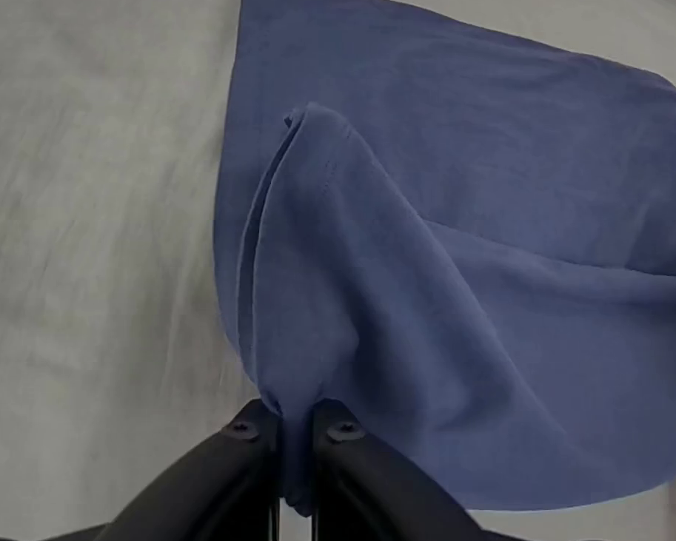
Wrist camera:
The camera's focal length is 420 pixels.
The point at 397,23 vs the point at 76,517: is the first one farther from the camera? (yes/no)
Yes.

the depth at the point at 28,482?
The camera is 5.0 in from the point at 28,482.

Given 22 in, is the point at 333,56 nearer the camera than that? (yes/no)
Yes.

How far does the camera sit from the point at 86,11?
It's 9.2 in away.

